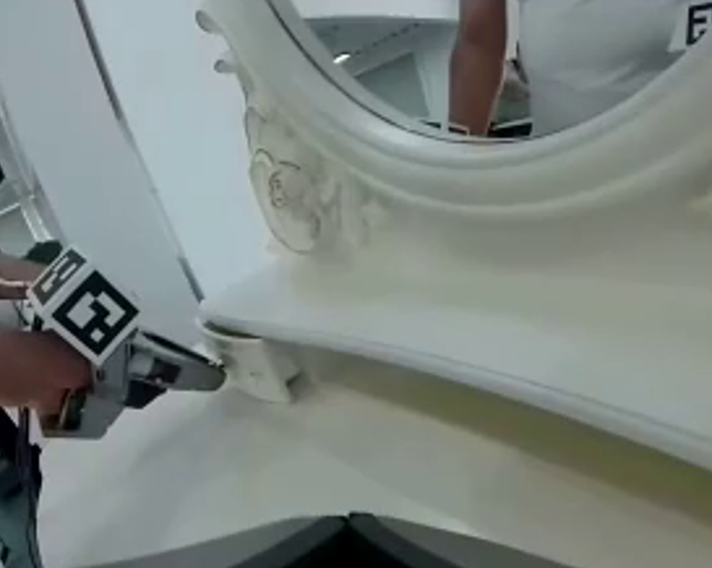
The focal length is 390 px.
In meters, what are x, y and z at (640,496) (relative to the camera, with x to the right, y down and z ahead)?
(0.182, 0.130, 0.196)

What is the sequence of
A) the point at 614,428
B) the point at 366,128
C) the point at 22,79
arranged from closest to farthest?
the point at 614,428
the point at 366,128
the point at 22,79

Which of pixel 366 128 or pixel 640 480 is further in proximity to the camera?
pixel 366 128

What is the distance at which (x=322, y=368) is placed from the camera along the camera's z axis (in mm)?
433

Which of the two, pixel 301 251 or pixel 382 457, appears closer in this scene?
pixel 382 457

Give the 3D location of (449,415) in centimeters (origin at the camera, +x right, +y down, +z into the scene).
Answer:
(8.3, 11.4, 32.6)

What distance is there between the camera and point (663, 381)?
0.165m

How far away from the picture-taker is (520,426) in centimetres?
28.7

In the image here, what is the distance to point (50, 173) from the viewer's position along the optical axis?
0.869 meters

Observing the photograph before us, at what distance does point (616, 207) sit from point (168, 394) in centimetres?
56.4

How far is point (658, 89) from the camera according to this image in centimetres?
17.8

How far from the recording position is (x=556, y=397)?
18.9 centimetres

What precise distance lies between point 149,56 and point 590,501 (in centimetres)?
126.5

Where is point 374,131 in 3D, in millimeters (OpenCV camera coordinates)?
(16, -133, 336)

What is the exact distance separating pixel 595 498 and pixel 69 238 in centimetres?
117.7

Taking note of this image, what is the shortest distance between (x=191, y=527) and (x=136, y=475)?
0.132 meters

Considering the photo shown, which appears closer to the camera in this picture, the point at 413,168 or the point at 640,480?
the point at 640,480

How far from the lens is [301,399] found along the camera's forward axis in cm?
41.7

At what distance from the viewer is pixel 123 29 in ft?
2.956

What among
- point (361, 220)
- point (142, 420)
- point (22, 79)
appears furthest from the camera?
point (22, 79)

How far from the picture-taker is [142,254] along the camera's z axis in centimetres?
103.1

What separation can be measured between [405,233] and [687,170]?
8.91 inches

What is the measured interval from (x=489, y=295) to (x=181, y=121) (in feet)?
3.346
